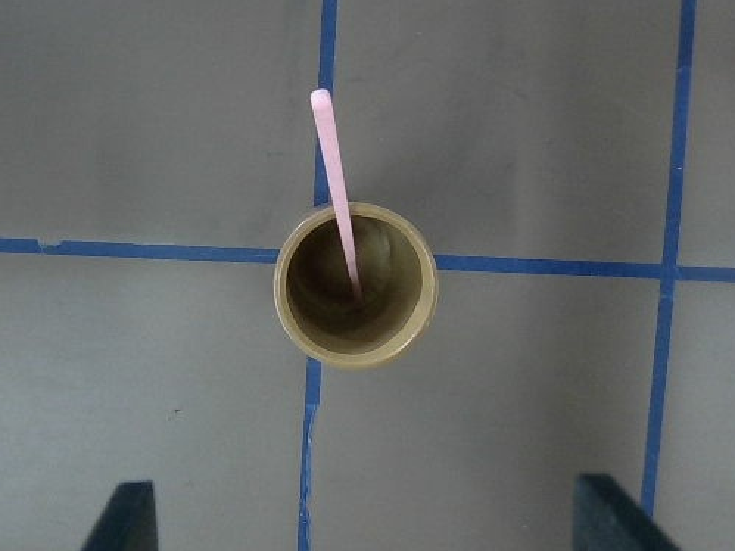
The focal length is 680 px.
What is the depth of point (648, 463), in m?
0.474
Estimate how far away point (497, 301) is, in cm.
46.4
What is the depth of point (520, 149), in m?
0.456
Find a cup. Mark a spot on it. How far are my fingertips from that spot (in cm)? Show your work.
Where the fingertips would meet: pixel (361, 496), depth ≈ 16.0 cm
Cup: pixel (351, 333), depth ≈ 39.2 cm
Forward = object depth - fingertip depth = 39.2 - 16.0 = 23.2 cm
Right of the fingertips ≈ 1.0 cm
Down from the fingertips ≈ -0.6 cm
Distance = √(forward² + right² + down²) = √(23.2² + 1.0² + (-0.6)²) = 23.2 cm
